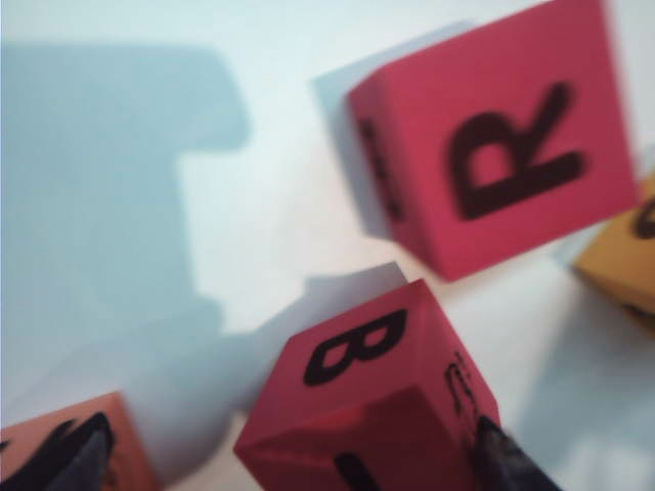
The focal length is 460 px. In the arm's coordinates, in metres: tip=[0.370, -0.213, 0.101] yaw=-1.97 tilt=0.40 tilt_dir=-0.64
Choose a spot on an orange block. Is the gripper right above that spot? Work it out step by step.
Orange block: at (617, 261)
Where the gripper would land: (290, 416)
Gap right in the picture ≈ 0.102 m
Gap up in the picture ≈ 0.029 m
Picture right, in the arm's axes = (cos(yaw), sin(yaw)) = (cos(-1.97), sin(-1.97)) = (-0.389, -0.921)
Picture up, in the arm's axes = (-sin(yaw), cos(yaw)) = (0.921, -0.389)
Move = gap right × picture right + gap up × picture up = 0.102 × (-0.389, -0.921) + 0.029 × (0.921, -0.389) = (-0.013, -0.105) m
New position = tip + move = (0.370, -0.213) + (-0.013, -0.105) = (0.357, -0.318) m
Length of the move = √((-0.013)² + (-0.105)²) = 0.106 m
Lined up (within 0.02 m)? 0.106 ≥ 0.02, so no
